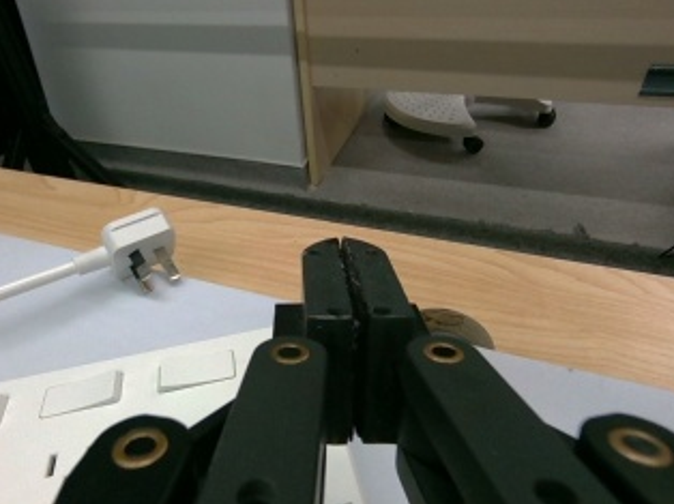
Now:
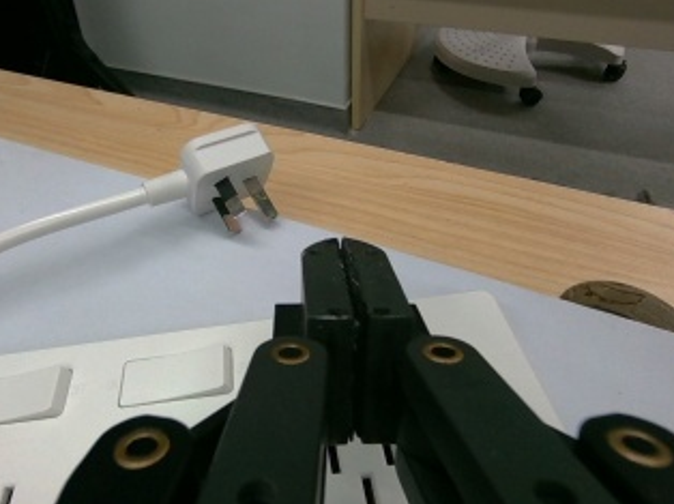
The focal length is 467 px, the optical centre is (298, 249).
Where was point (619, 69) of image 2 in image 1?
[550, 116]
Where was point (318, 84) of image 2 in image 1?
[276, 146]
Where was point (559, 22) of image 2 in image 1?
[481, 82]
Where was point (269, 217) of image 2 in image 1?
[174, 278]
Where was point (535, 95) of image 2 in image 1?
[477, 144]
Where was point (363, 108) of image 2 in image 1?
[320, 165]
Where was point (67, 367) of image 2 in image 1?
[5, 395]
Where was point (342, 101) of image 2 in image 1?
[299, 160]
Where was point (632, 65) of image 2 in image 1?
[561, 112]
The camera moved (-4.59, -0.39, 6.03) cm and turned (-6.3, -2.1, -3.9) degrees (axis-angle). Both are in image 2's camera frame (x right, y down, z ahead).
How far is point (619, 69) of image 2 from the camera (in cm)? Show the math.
Same point in image 1: (550, 116)
Lens distortion: small
Corrected for the turn = (550, 116) rotated by (6.3, 2.1, 3.9) degrees = (593, 74)
Shift in x = 593 − 619 = -26 px
Pixels from centre = 593 − 298 = 295 px
Depth = (focal length × move right − pixels from centre × move ahead) / shift = (467 × (-4.59) − 295 × 6.03) / (-26) = (-2143.53 − 1778.85) / (-26) = -3922.38 / (-26) = 150.9 cm
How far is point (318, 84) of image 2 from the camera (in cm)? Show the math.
Same point in image 1: (276, 146)
Lens distortion: small
Corrected for the turn = (276, 146) rotated by (6.3, 2.1, 3.9) degrees = (302, 90)
Shift in x = 302 − 318 = -16 px
Pixels from centre = 302 − 298 = 4 px
Depth = (focal length × move right − pixels from centre × move ahead) / shift = (467 × (-4.59) − 4 × 6.03) / (-16) = (-2143.53 − 24.12) / (-16) = -2167.65 / (-16) = 135.5 cm
